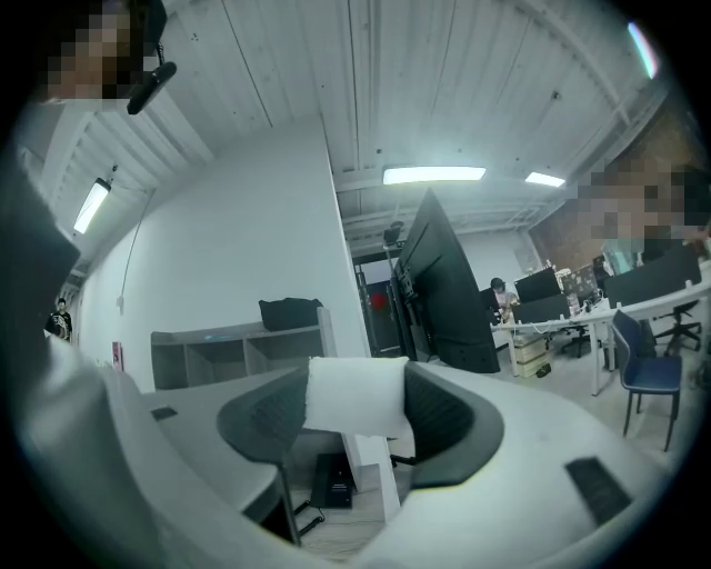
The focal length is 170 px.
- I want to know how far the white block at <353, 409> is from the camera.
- approximately 0.10m
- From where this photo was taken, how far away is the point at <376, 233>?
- approximately 3.17m
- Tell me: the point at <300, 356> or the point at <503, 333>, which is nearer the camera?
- the point at <300, 356>
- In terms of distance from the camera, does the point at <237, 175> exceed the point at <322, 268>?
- yes
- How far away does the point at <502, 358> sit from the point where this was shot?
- approximately 2.38m
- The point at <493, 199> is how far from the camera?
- approximately 2.44m
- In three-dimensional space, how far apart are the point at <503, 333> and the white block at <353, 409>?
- approximately 4.35m
